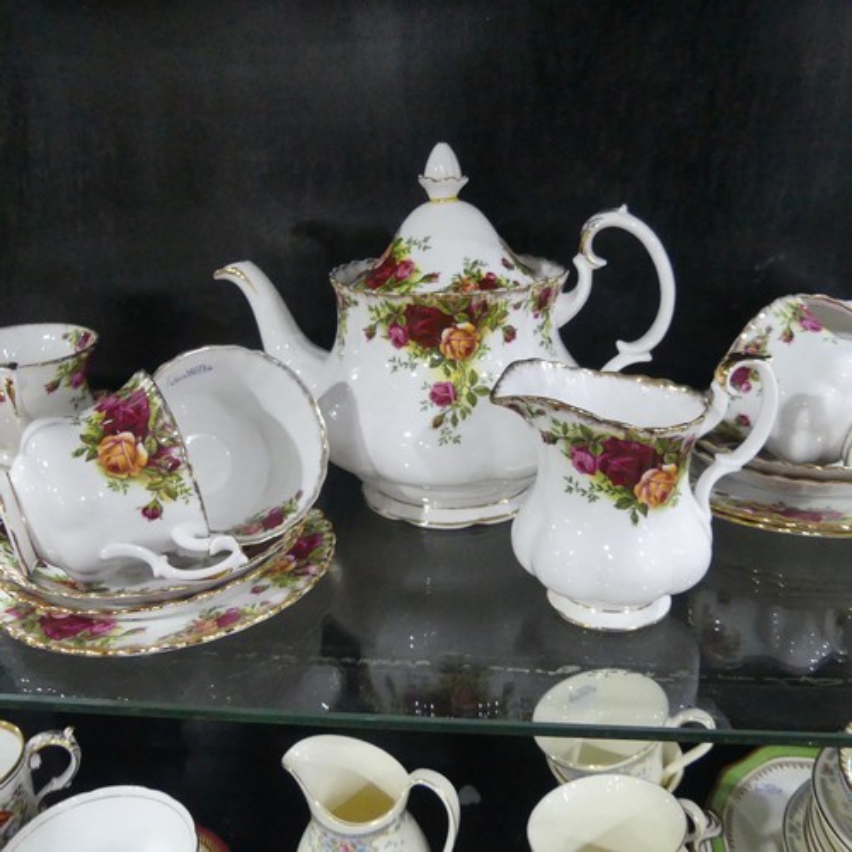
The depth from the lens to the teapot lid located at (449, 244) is 0.80 m.
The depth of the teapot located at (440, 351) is 0.79 m.
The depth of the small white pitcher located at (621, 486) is 0.72 m.
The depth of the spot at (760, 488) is 0.84 m.
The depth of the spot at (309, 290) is 0.92 m.
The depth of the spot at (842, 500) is 0.82 m.
